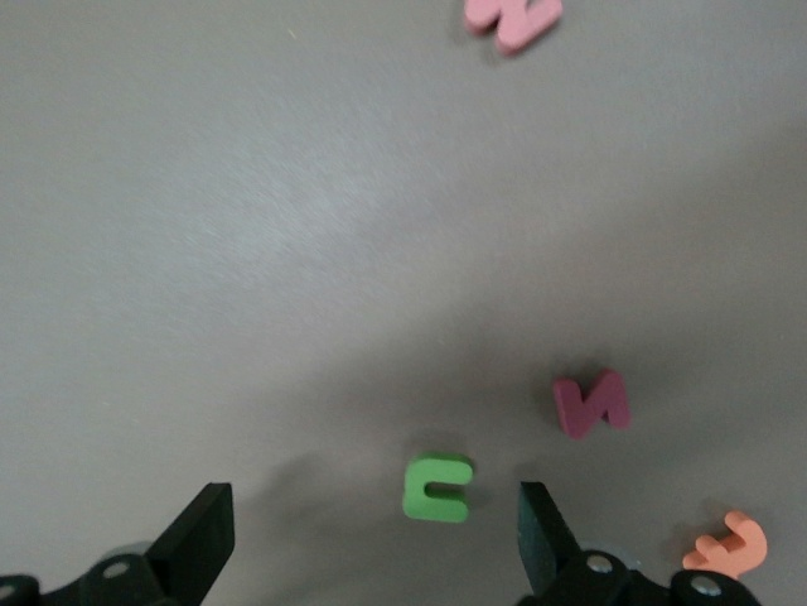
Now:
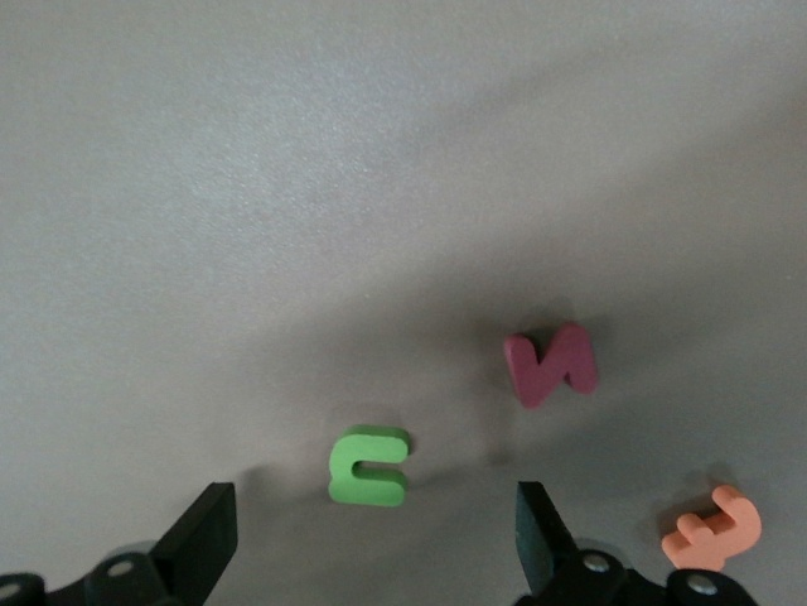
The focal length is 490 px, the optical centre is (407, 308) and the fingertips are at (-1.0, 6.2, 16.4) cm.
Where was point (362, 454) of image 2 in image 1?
[433, 476]
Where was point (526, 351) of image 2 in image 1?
[573, 392]
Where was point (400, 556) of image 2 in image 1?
[461, 568]
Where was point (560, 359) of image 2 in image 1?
[601, 399]
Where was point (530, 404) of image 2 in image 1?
[574, 436]
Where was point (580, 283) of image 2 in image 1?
[615, 337]
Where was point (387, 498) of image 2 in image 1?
[453, 515]
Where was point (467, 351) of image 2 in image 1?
[521, 390]
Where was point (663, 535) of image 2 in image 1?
[684, 554]
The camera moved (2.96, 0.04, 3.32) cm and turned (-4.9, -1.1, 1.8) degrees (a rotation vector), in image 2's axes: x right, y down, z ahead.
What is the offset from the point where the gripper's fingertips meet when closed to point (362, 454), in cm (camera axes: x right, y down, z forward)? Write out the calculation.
Match in image 1: (433, 476)
Lens distortion: small
With the camera's turn undone = (433, 476) rotated by (4.9, 1.1, -1.8) degrees = (446, 430)
Disparity in x = 446 − 362 = 84 px
Pixels from centre = 446 − 407 = 39 px
Depth = (focal length × move right − pixels from centre × move ahead) / disparity = (490 × 2.96 − 39 × 3.32) / 84 = (1450.4 − 129.48) / 84 = 1320.92 / 84 = 15.7 cm
Right of the camera = (x − centre x) × depth / focal length = (362 − 407) × 15.7 / 490 = -1.4 cm
Down from the camera = (y − centre y) × depth / focal length = (454 − 308) × 15.7 / 490 = 4.7 cm
Offset = (right, down, depth) − fingertips = (-1.4, 4.7, 15.7) − (-1.0, 6.2, 16.4) = (-0.4, -1.5, -0.7) cm
Between the fingers? maybe
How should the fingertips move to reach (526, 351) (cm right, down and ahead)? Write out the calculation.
Match in image 1: (573, 392)
Lens distortion: small
With the camera's turn undone = (573, 392) rotated by (4.9, 1.1, -1.8) degrees = (584, 344)
Disparity in x = 584 − 526 = 58 px
Pixels from centre = 584 − 407 = 177 px
Depth = (focal length × move right − pixels from centre × move ahead) / disparity = (490 × 2.96 − 177 × 3.32) / 58 = (1450.4 − 587.64) / 58 = 862.76 / 58 = 14.9 cm
Right of the camera = (x − centre x) × depth / focal length = (526 − 407) × 14.9 / 490 = 3.6 cm
Down from the camera = (y − centre y) × depth / focal length = (351 − 308) × 14.9 / 490 = 1.3 cm
Offset = (right, down, depth) − fingertips = (3.6, 1.3, 14.9) − (-1.0, 6.2, 16.4) = (4.6, -4.9, -1.5) cm
Between the fingers? no
